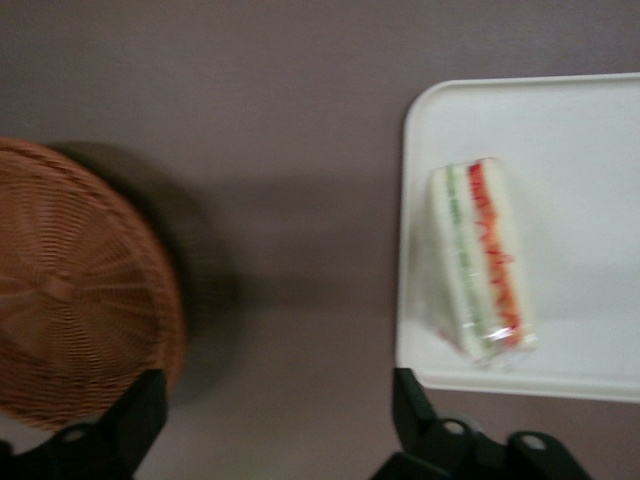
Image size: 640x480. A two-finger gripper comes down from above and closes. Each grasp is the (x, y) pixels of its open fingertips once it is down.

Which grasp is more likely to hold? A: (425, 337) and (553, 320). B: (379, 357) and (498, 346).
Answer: A

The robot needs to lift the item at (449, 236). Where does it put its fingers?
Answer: [[425, 287], [536, 279]]

